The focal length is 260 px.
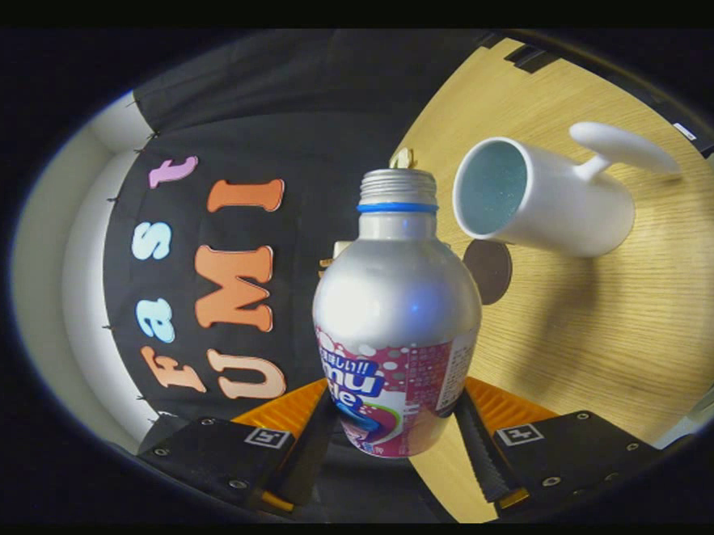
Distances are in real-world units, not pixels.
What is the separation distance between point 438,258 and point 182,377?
0.999m

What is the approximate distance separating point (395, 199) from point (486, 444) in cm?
10.4

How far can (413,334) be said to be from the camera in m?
0.081

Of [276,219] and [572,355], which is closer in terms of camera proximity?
[572,355]

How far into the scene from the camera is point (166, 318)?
692mm

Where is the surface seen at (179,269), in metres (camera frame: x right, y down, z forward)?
(-0.553, -0.005, 0.689)

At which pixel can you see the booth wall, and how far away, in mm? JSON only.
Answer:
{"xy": [266, 122], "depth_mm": 690}

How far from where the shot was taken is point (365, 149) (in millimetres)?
718

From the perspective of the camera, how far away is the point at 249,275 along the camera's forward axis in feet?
2.344

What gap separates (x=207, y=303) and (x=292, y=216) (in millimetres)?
391

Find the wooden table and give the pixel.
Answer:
[614, 325]

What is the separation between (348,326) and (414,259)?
34mm

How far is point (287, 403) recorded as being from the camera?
0.335ft

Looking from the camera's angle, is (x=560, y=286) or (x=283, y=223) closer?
(x=560, y=286)

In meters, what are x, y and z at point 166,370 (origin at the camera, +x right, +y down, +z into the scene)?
(-0.698, 0.395, 0.699)

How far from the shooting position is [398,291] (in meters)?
0.084

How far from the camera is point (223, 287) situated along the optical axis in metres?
0.708

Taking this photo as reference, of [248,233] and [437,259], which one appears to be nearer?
[437,259]

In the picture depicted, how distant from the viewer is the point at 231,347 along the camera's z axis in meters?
0.724
